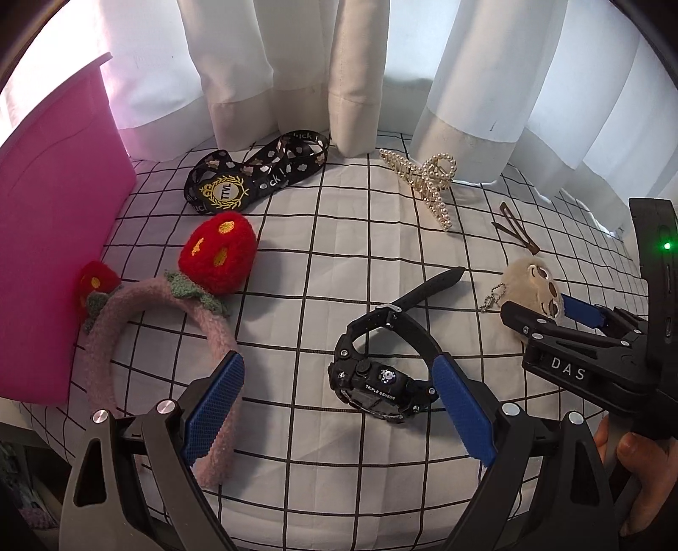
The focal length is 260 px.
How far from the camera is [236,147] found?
27.0 cm

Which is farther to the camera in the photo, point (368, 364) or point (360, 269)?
point (360, 269)

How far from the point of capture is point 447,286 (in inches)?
7.85

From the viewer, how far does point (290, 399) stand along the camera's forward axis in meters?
0.160

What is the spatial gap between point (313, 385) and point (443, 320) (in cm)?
11.0

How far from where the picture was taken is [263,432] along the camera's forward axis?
0.488 ft

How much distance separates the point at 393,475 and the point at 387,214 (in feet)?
0.709

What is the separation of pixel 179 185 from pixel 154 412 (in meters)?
0.273

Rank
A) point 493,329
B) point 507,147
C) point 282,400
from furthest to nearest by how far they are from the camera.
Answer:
point 507,147
point 493,329
point 282,400

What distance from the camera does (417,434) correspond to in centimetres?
15.2

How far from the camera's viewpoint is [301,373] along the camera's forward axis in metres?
0.169

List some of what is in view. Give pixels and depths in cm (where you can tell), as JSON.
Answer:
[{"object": "black digital watch", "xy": [382, 373], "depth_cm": 12.1}, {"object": "brown hair pin", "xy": [515, 227], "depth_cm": 24.3}, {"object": "pink strawberry headband", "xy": [150, 290], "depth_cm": 15.8}, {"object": "black lanyard", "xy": [254, 174], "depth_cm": 24.8}, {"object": "pink box", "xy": [55, 237]}]

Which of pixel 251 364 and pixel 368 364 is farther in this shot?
pixel 251 364

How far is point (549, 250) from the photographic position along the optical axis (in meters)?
0.234

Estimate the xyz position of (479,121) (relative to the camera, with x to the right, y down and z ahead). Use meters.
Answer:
(0.134, -0.154, 0.186)

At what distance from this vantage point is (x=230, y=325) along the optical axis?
181mm

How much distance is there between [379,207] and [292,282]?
110 mm

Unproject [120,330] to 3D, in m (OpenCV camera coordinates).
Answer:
(-0.190, 0.041, 0.164)
